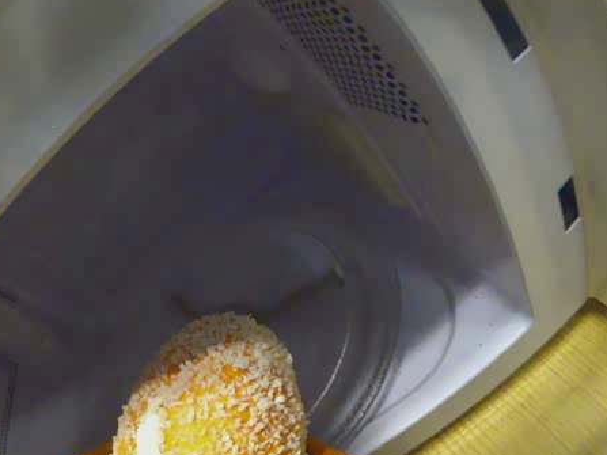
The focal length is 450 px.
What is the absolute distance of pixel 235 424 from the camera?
0.098 metres

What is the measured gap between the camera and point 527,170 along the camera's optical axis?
122 millimetres

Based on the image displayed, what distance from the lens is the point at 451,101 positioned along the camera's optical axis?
0.102m

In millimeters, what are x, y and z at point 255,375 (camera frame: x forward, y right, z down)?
(109, -11, 44)

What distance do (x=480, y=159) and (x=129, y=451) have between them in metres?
0.131

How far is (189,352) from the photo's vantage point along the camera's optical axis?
112mm

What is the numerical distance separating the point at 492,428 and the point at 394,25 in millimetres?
199

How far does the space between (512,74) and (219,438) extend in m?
0.131

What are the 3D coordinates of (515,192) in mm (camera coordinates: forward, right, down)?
(125, 67, -14)

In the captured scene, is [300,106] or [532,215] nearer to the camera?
[532,215]

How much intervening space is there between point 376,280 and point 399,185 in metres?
0.074

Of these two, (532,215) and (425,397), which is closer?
(532,215)

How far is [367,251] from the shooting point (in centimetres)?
26.1

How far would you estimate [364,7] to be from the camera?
0.297 feet

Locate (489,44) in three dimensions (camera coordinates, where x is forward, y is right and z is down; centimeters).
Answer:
(9.4, 4.9, -5.2)

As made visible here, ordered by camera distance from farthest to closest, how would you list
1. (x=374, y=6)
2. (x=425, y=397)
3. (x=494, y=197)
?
(x=425, y=397) > (x=494, y=197) > (x=374, y=6)

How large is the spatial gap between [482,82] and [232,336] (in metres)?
0.103

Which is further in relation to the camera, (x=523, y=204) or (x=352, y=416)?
(x=352, y=416)

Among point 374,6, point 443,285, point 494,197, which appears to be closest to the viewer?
point 374,6

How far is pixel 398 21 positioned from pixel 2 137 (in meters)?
0.084

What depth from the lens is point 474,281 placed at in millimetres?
202

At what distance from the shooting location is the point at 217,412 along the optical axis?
0.099m

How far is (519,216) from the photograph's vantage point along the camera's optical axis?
0.132 meters
